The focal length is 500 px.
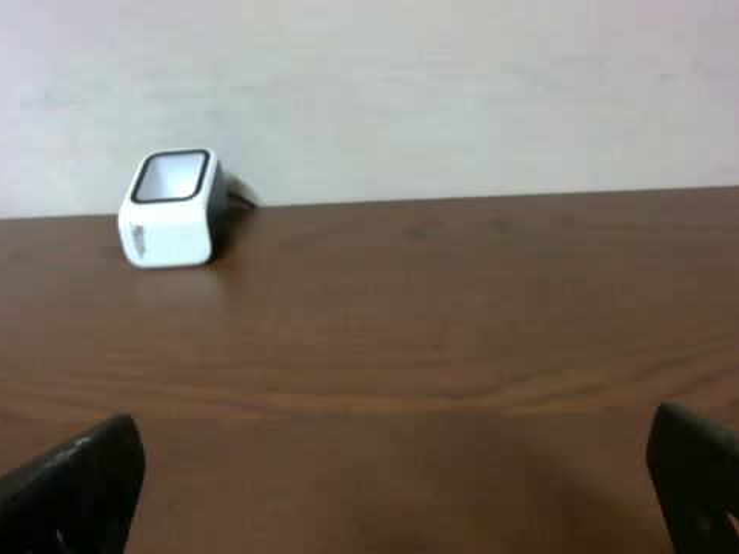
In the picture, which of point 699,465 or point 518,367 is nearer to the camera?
point 699,465

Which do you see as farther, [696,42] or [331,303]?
[696,42]

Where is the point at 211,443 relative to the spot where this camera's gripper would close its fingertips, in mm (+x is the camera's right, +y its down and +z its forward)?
(-100, 69, 217)

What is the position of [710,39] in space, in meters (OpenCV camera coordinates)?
(0.352, -0.245, 0.498)

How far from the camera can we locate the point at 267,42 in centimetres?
52.8

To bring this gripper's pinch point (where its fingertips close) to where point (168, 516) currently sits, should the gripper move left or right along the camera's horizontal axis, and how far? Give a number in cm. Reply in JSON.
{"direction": "left", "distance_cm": 11.0}

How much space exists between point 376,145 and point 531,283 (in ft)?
0.83

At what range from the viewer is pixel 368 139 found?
1.888 feet

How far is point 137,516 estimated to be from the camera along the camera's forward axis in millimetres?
272

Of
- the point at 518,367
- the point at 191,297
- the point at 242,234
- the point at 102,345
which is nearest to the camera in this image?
the point at 518,367

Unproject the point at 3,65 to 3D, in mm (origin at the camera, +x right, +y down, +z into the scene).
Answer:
(-403, -234, 558)

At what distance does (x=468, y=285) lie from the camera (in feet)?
1.44

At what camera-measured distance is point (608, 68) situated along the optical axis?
51.8cm

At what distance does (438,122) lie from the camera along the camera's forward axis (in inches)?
22.03

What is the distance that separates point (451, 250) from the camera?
49.4 centimetres

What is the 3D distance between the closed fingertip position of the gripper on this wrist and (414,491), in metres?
0.19

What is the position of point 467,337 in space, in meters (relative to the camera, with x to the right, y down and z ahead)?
(0.074, 0.046, 0.377)

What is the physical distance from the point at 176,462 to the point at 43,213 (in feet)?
1.65

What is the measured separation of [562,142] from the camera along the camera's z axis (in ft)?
1.84

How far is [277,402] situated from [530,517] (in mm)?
171

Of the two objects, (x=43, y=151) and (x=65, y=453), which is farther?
(x=43, y=151)

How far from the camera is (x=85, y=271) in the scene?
519 millimetres

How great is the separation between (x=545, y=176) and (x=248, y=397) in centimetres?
42.8

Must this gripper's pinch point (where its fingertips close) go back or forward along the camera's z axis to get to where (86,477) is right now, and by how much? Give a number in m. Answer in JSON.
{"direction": "back", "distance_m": 0.017}

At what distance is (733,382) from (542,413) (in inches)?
5.12

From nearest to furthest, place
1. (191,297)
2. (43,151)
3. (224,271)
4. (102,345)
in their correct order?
(102,345) < (191,297) < (224,271) < (43,151)

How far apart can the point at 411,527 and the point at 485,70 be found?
45.5cm
